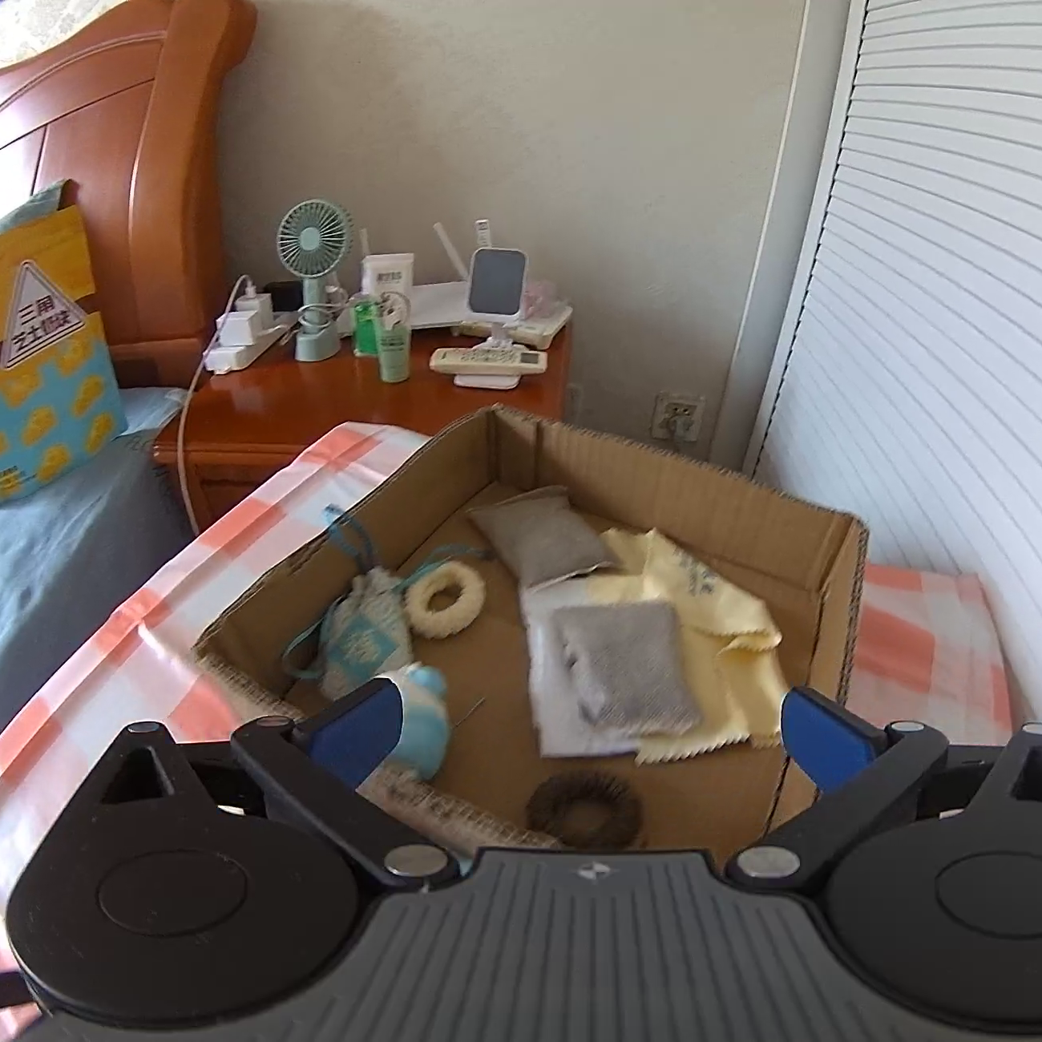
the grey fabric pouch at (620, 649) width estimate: 5.3 centimeters.
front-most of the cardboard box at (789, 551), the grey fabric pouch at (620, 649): The grey fabric pouch.
